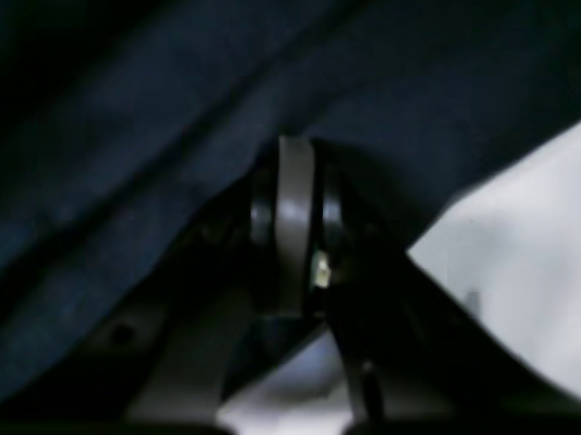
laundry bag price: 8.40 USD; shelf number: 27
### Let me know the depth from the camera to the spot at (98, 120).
4.5 inches

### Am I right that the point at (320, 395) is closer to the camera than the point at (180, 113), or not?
no

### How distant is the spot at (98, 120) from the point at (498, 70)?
4.5 inches

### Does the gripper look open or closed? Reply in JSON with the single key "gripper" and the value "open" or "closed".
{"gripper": "closed"}

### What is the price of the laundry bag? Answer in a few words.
8.40 USD

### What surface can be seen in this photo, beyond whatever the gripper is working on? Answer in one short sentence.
There is a plain, pale white or light grey surface.

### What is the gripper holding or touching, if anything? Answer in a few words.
Dark, navy-looking cloth

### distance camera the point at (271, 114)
4.6 inches

